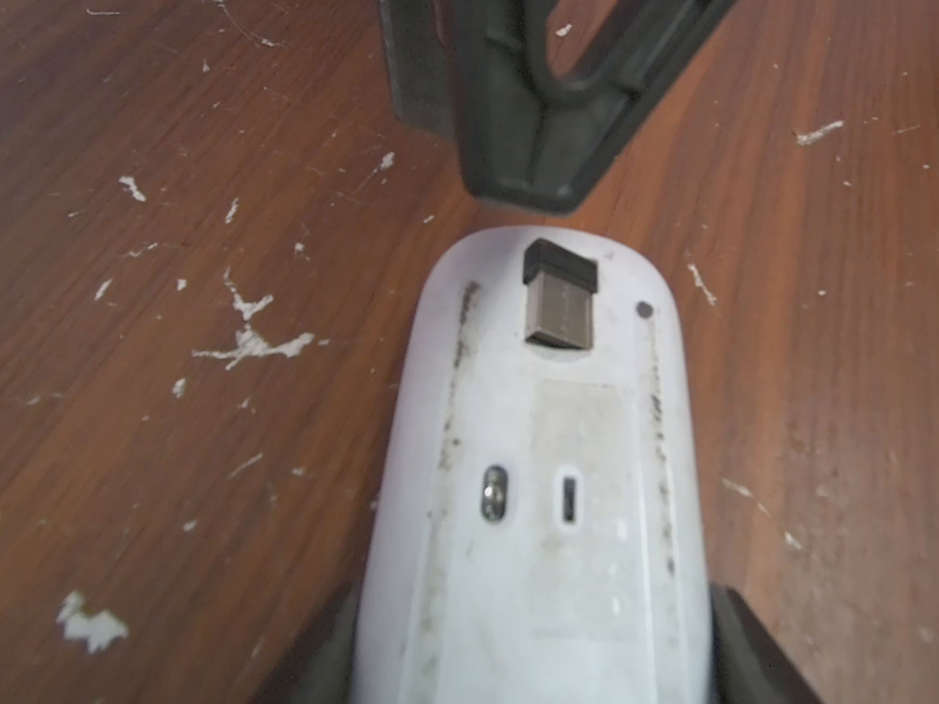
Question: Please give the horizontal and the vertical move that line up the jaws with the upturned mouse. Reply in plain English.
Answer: Roughly 0.1 centimetres right and 1.6 centimetres up.

